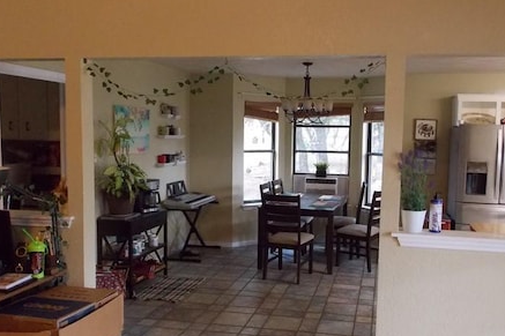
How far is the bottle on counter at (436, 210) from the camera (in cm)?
258.2
